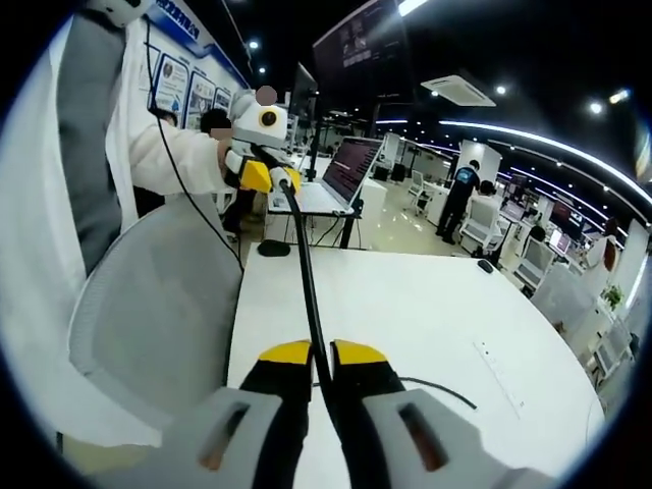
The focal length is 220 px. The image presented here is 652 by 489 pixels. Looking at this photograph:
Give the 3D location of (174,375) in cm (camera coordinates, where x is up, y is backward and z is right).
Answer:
(-18.7, -20.9, -21.7)

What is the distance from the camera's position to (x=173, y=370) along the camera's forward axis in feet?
0.694

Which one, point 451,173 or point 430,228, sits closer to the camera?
point 430,228

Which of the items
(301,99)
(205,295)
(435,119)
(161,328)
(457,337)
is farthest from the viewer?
(435,119)

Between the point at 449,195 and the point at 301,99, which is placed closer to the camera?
the point at 301,99

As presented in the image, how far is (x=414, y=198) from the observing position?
4.378 metres

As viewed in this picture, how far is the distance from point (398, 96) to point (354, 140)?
336 millimetres

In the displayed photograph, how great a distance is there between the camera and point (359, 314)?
1.596 feet

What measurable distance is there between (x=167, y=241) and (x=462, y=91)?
3607 millimetres

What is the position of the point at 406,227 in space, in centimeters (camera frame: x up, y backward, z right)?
(30.1, -340.9, 136.2)

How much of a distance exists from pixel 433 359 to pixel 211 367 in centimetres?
44.6

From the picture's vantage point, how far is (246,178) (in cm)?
21.1

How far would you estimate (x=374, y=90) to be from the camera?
1.625 feet

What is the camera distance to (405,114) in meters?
4.580

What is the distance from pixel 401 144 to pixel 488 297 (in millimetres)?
5592

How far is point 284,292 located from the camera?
50.6 cm

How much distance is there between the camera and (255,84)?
11.574 feet

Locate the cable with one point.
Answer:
(303, 266)
